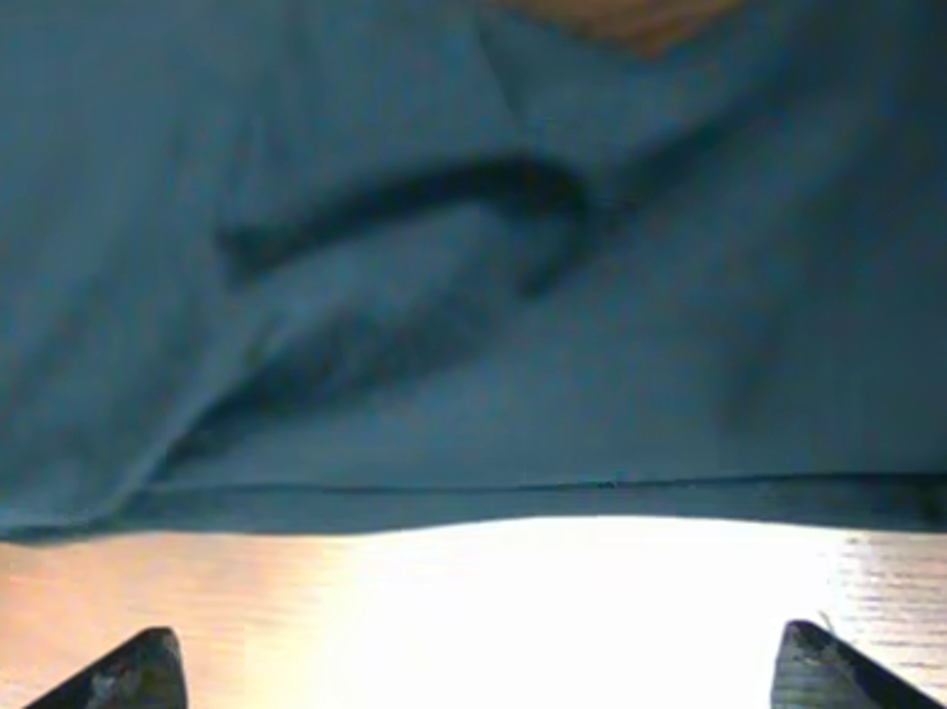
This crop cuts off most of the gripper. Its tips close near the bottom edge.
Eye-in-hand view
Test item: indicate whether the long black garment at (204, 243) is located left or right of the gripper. left
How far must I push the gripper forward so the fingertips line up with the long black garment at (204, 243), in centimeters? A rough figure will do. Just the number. 18
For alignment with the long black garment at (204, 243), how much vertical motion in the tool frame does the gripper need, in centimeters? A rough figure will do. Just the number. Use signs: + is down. -1
